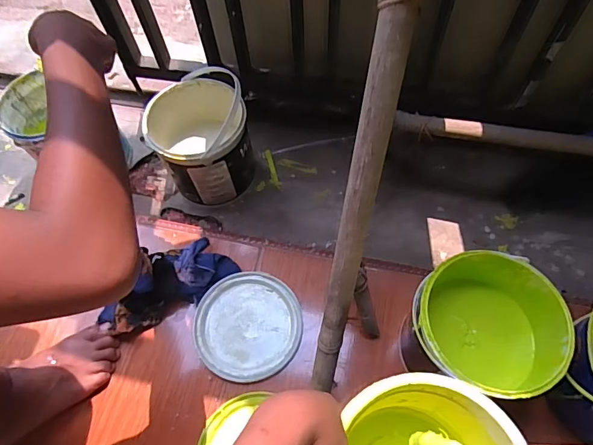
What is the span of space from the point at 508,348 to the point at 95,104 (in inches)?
23.98

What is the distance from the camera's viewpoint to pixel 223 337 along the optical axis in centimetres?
71.3

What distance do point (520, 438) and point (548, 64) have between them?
60.2 cm

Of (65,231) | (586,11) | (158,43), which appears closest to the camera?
(65,231)

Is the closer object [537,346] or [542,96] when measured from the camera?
[537,346]

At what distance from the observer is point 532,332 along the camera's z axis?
0.606m

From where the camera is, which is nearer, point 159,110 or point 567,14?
point 567,14

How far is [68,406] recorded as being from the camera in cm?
66.4

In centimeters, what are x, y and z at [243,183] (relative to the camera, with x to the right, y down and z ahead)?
(-11.2, -8.3, 89.0)

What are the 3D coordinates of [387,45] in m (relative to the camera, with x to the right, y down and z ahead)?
(0.078, -0.152, 0.364)

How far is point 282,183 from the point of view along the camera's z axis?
92.5 centimetres

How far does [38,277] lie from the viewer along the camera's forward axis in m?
0.330

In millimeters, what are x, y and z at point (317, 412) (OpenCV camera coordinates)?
(18, 161, 361)

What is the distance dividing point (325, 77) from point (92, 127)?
618 mm

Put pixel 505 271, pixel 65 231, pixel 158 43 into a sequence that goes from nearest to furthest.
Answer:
pixel 65 231, pixel 505 271, pixel 158 43

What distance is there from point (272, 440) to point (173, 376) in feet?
1.392

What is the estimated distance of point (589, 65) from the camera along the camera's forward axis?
718 millimetres

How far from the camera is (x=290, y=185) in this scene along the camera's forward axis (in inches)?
36.46

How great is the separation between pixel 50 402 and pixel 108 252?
1.441 feet

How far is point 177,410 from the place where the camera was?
67.0 centimetres

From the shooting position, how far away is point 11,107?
0.837m

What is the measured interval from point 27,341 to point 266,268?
0.427 meters

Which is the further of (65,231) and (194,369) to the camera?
(194,369)
